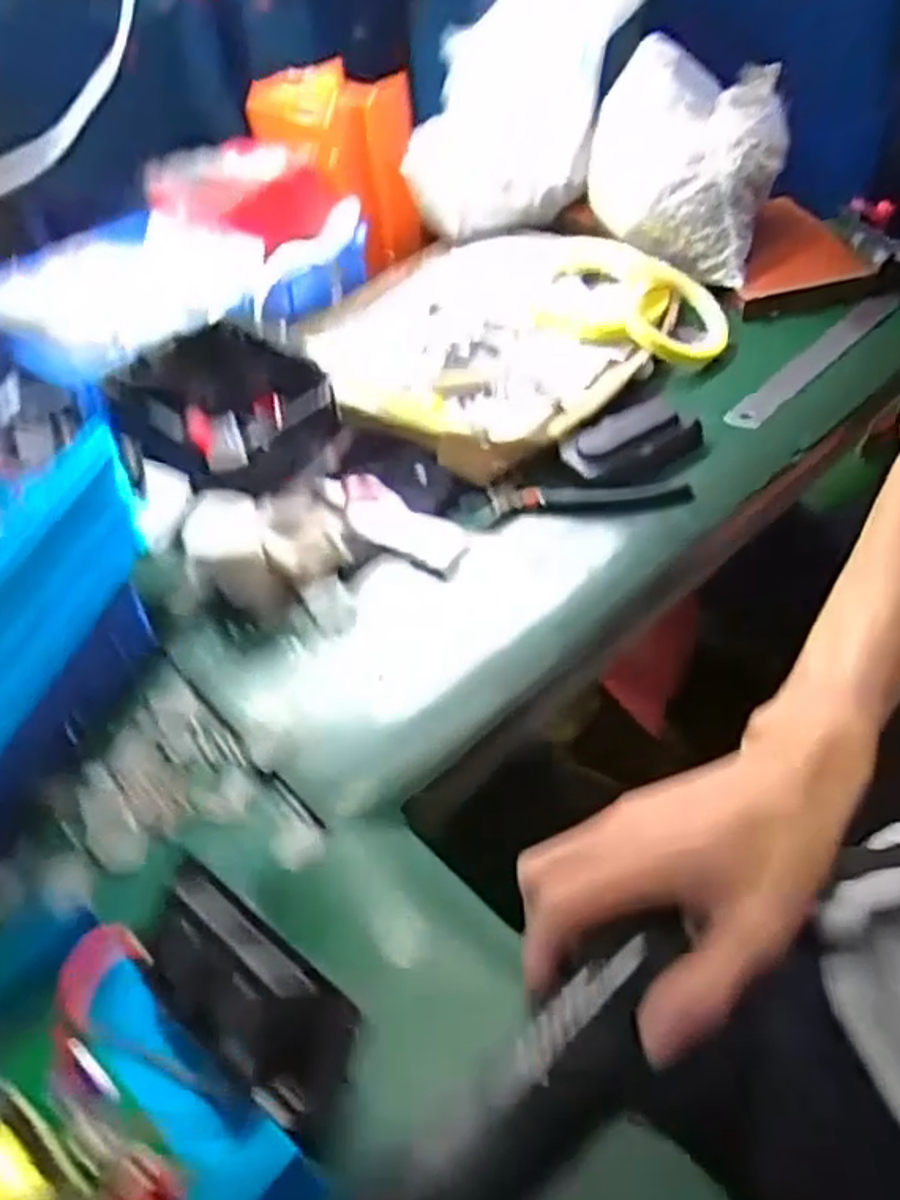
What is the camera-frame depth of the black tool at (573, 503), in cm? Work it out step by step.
Edge pixels: (454, 514), (690, 484)
Real size across the view ≈ 16.3 cm
Size in the image = √((690 − 454)² + (514 − 484)²) = 238 px
Focal length ≈ 880 px
Distance from the camera = focal length × real size ÷ size in the image = 880 × 16.3 ÷ 238 = 60.3 cm
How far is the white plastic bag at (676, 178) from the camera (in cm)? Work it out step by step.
Edge pixels: (776, 62), (698, 280)
Real size across the view ≈ 20.2 cm
Size in the image = √((776 − 698)² + (280 − 62)²) = 232 px
Distance from the camera = focal length × real size ÷ size in the image = 880 × 20.2 ÷ 232 = 76.6 cm
